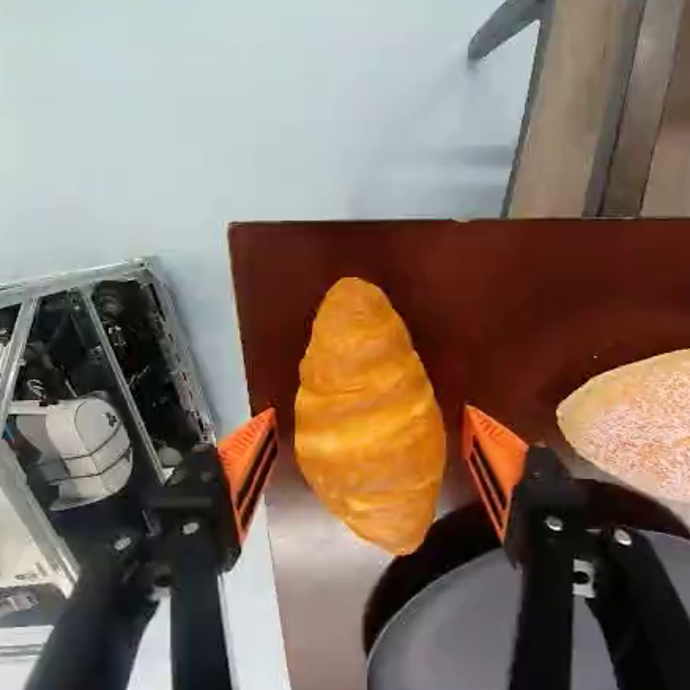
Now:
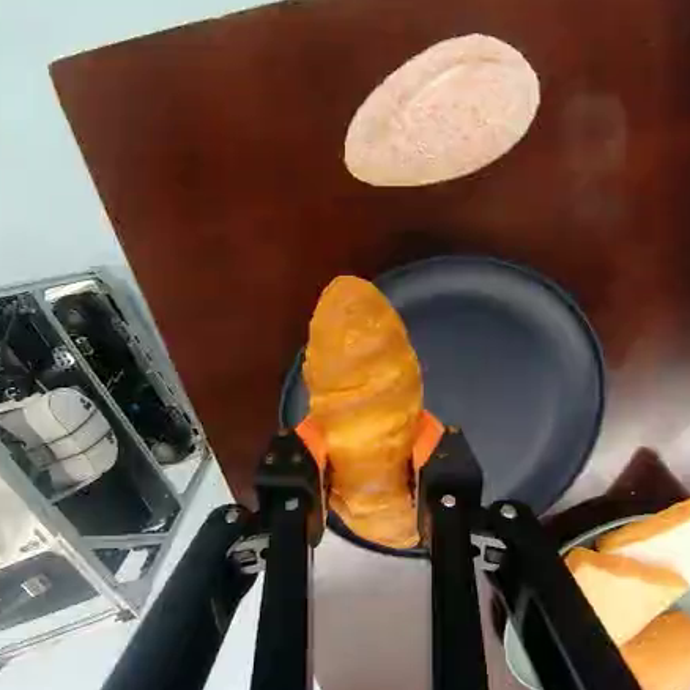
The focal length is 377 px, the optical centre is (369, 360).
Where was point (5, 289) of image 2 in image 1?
[53, 284]
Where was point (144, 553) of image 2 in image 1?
hidden
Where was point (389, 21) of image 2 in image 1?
[663, 266]
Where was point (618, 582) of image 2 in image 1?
out of view
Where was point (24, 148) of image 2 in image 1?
[98, 113]
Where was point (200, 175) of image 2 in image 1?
hidden
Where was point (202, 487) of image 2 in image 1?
hidden
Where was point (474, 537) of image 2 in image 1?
on the gripper
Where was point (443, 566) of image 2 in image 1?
on the gripper
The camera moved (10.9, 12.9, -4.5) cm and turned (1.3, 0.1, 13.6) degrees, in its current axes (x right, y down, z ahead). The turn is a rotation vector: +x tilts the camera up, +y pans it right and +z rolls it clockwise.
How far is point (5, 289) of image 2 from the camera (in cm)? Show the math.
Match in image 1: (53, 284)
Lens distortion: too large to triangulate
Estimated depth ≈ 60.2 cm
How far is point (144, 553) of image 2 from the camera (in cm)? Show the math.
Match in image 1: hidden, so can't triangulate
Estimated depth ≈ 68.4 cm
